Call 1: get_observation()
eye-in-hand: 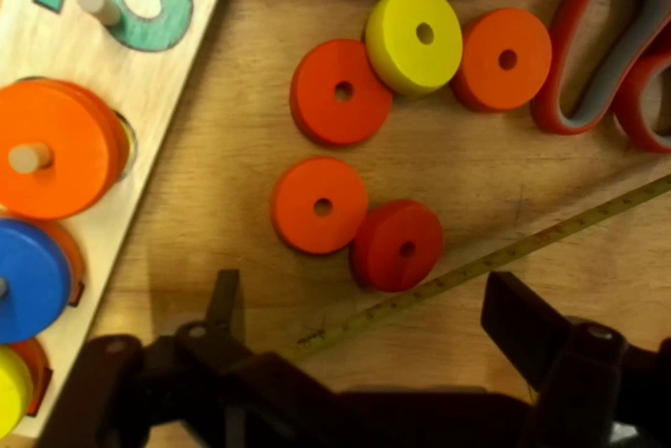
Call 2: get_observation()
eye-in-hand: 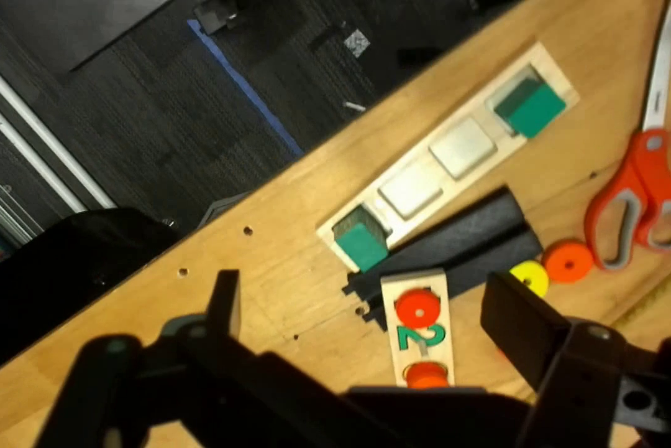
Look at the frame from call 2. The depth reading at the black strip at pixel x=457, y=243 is 38 centimeters.
